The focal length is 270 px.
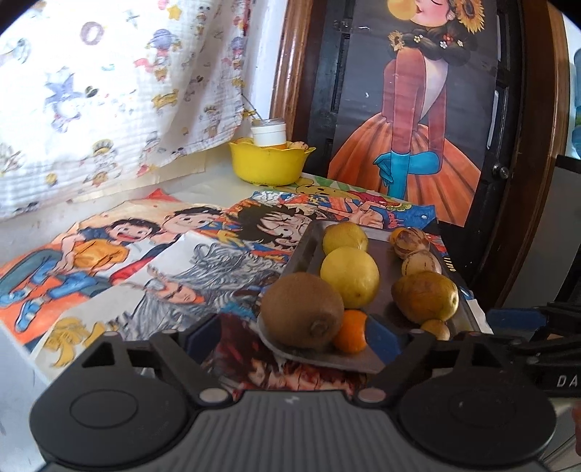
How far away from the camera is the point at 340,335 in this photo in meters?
0.19

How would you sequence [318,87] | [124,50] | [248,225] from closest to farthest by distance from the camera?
[124,50] < [248,225] < [318,87]

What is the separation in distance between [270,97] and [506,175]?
915 mm

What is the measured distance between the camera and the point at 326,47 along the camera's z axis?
77.4 centimetres

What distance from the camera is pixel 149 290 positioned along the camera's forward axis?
221 millimetres

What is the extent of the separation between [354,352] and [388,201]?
1.883ft

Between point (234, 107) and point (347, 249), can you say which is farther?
point (234, 107)

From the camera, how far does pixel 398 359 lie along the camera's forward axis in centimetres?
7.8

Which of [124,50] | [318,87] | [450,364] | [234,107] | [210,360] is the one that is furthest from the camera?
[318,87]

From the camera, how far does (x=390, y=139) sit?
34.45 inches

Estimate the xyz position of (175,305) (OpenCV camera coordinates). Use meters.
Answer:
(-0.099, 0.045, 0.211)

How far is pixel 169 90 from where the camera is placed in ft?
1.07

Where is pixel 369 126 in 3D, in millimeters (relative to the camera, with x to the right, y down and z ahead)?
(275, -454, 872)

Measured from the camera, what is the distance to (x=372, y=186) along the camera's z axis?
96.7 centimetres

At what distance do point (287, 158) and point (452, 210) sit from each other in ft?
2.43

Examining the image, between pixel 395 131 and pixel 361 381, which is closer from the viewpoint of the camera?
pixel 361 381

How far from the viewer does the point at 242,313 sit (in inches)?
8.35

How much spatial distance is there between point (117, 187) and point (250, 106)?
0.43m

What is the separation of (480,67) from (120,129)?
116.3 cm

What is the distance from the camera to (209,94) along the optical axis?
1.555ft

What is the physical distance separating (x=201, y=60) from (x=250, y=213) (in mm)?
344

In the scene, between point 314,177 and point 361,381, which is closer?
point 361,381

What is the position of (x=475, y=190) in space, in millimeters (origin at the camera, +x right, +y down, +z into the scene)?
(724, -246, 875)
